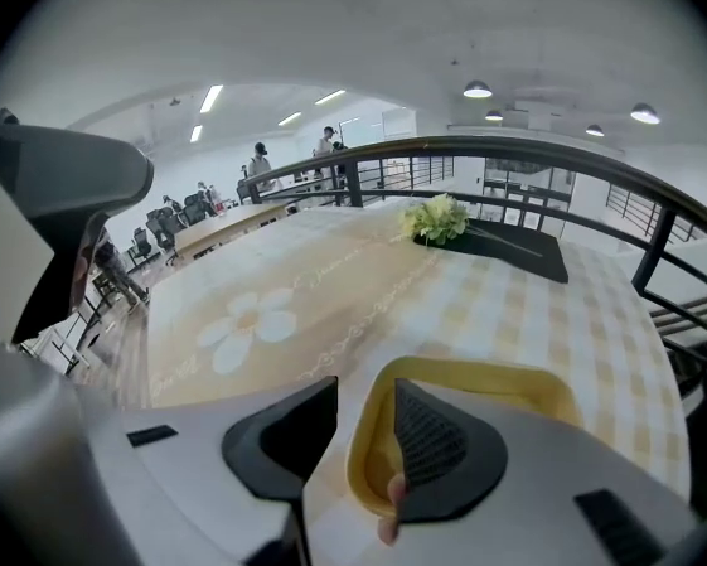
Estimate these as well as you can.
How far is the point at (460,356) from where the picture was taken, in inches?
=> roughly 7.0 in
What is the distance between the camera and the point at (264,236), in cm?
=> roughly 64.3 cm
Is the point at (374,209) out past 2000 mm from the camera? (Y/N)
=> N
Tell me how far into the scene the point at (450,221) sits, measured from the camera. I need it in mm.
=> roughly 358 mm
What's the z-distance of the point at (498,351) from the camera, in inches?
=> roughly 6.7 in
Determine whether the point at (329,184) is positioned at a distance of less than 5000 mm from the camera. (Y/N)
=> Y
